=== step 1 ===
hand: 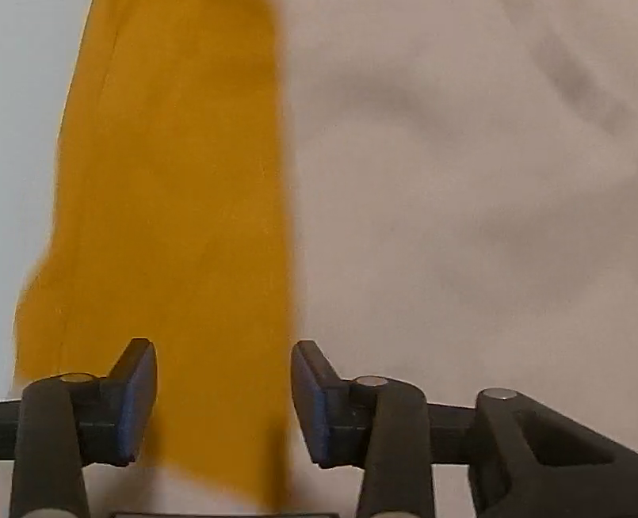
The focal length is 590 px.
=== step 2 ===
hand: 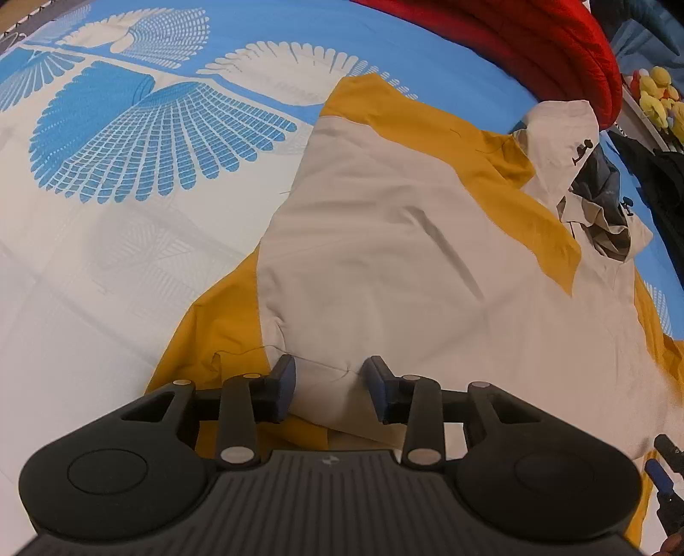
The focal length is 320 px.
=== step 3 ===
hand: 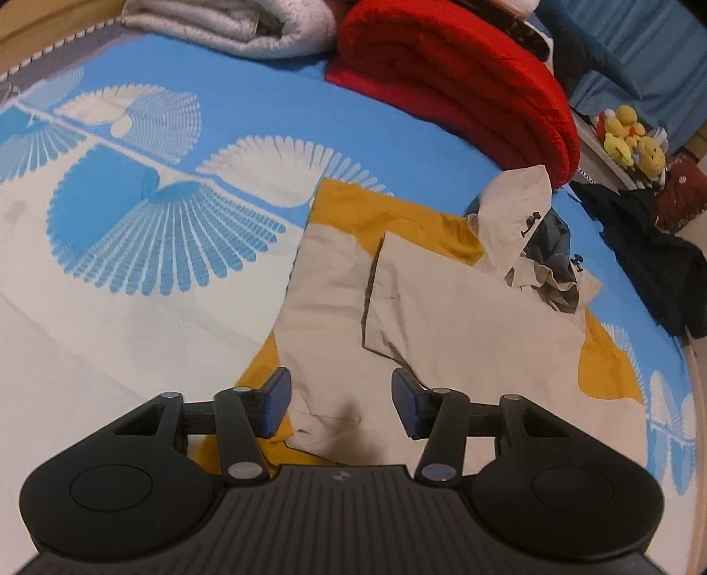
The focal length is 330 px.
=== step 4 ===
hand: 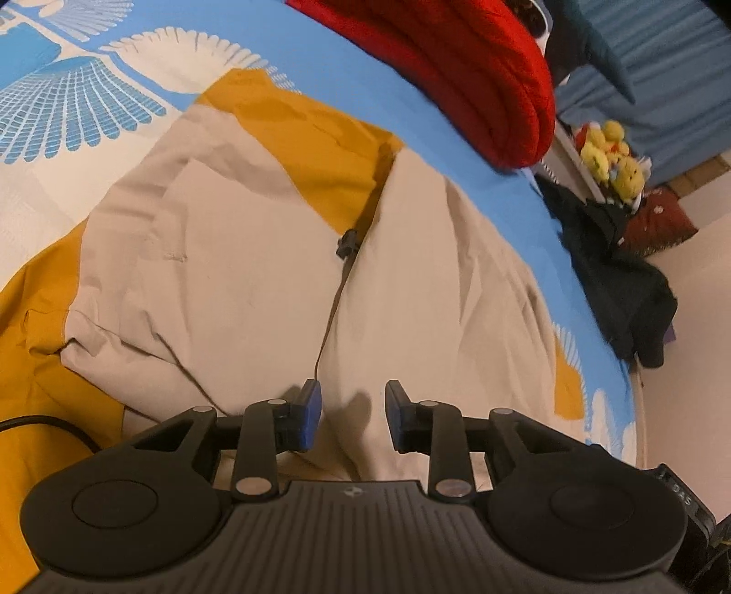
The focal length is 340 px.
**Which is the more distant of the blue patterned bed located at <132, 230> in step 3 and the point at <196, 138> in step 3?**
It's the point at <196, 138> in step 3.

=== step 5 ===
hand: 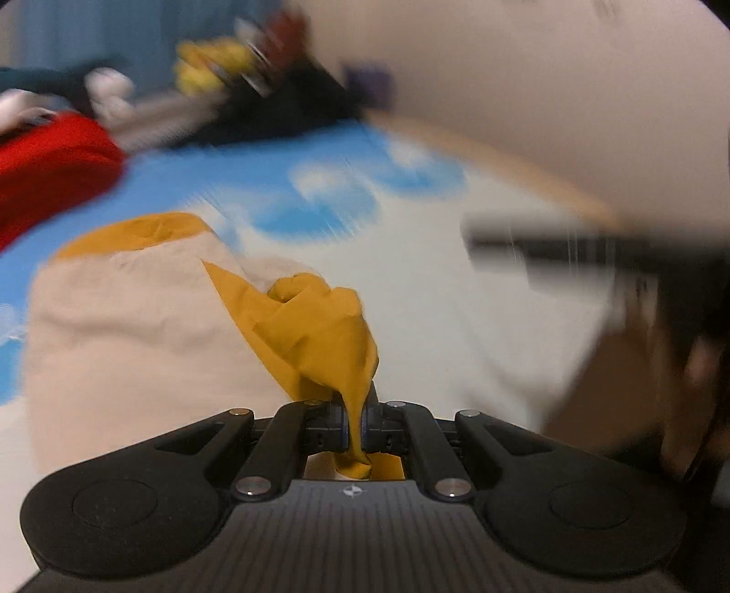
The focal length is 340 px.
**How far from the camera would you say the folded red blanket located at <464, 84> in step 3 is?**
47.9 cm, roughly.

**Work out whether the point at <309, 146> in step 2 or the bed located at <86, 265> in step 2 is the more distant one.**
the point at <309, 146> in step 2

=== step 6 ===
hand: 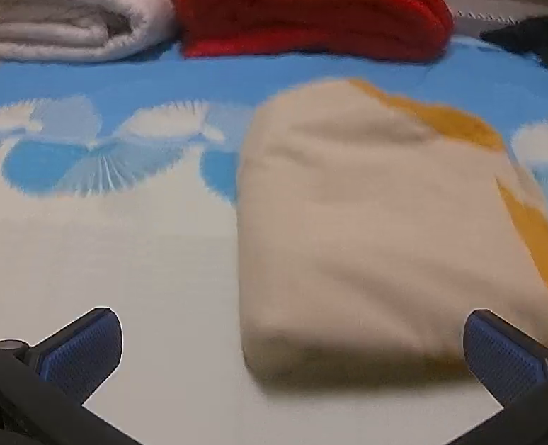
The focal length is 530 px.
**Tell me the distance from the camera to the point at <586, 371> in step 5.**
I'd say 34.0 cm.

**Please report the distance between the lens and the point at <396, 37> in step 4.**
Estimated at 43.9 cm.

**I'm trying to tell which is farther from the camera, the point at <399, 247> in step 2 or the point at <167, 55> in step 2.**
My answer is the point at <167, 55> in step 2.

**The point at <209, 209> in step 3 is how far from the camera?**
Approximately 29.7 cm.

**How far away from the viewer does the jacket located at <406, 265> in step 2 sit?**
The depth is 19.2 cm.

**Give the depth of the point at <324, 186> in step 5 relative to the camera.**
Around 67.8 cm.

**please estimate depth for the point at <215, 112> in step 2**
22.2 cm, roughly.

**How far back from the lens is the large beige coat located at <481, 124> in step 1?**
The large beige coat located at <481, 124> in step 1 sits about 29.6 cm away.

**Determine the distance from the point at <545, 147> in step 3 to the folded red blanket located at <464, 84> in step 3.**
20.4 cm

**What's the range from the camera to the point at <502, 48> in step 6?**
The camera is 118.1 cm from the point at <502, 48> in step 6.

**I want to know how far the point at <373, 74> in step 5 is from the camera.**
124.3 cm, roughly.

